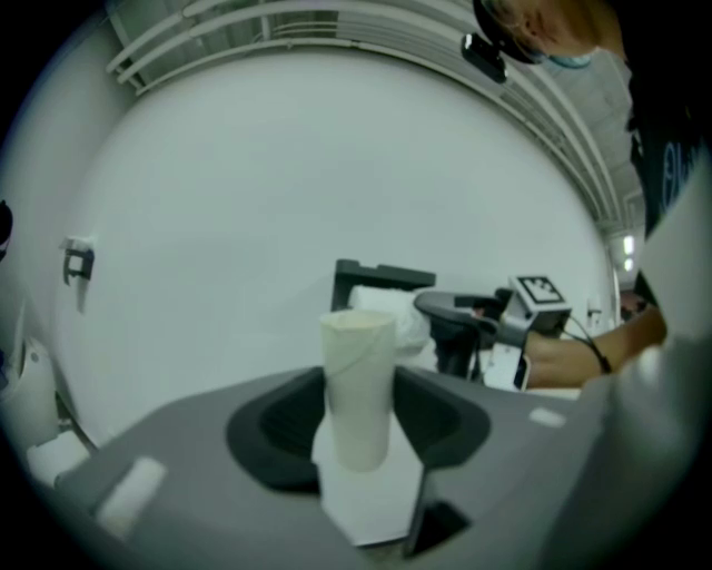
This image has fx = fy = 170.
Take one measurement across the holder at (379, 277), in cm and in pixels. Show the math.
Real span: about 18.3 cm
Opposite edges: (333, 285), (433, 285)
Span in the image = 433 - 333 = 100 px
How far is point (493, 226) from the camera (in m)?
0.416
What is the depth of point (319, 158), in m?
0.361
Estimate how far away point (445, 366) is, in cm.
18.5
